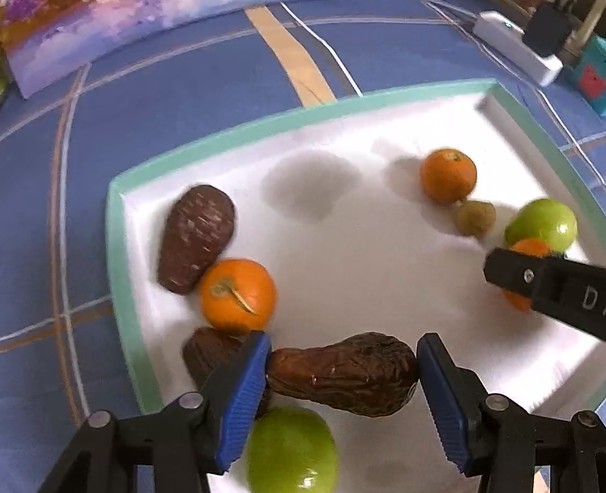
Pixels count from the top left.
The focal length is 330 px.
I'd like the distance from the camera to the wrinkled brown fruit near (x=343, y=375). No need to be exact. Estimated at 10 cm.
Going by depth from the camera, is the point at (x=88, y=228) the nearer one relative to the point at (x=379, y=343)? no
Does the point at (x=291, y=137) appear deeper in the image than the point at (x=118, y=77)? no
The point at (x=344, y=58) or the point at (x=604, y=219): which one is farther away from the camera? The point at (x=344, y=58), by depth.
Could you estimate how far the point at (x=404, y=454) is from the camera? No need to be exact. I'd say 13 cm.
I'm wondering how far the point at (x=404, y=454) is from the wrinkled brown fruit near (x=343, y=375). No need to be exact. That's roughly 7 cm.
